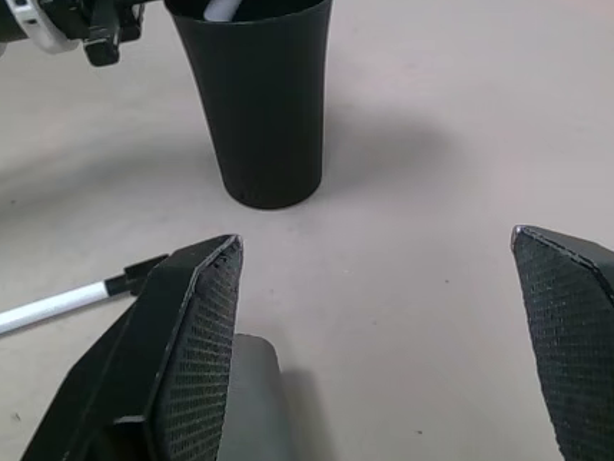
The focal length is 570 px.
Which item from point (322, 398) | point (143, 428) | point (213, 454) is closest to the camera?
point (143, 428)

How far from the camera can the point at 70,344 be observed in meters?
0.263

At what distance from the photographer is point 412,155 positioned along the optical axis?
34.5 cm

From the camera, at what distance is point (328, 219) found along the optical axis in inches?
12.18

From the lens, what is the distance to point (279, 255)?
0.961 feet

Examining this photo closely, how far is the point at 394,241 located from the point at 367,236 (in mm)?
14

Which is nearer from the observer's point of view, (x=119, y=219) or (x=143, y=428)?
(x=143, y=428)

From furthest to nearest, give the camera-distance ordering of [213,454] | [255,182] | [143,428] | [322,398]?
1. [255,182]
2. [322,398]
3. [213,454]
4. [143,428]

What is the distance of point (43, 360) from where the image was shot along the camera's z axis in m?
0.259

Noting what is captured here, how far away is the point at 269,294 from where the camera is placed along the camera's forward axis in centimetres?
27.4

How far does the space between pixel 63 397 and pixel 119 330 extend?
10mm

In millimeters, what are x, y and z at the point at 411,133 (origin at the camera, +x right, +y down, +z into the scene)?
(67, -62, 363)

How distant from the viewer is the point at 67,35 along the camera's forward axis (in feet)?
0.883

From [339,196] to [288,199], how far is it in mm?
30

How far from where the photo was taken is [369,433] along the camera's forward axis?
21.4cm

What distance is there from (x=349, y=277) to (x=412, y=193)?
2.82 inches

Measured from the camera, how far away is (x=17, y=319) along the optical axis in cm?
27.2

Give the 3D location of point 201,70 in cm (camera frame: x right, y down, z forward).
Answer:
(-5.2, -7.8, 27.8)

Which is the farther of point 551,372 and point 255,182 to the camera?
point 255,182

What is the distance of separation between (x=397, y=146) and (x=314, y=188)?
6.6 cm

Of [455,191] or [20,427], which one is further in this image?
[455,191]

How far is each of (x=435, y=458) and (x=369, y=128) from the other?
0.741 feet

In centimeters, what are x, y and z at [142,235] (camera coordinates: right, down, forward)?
(-9.0, 0.3, 31.5)
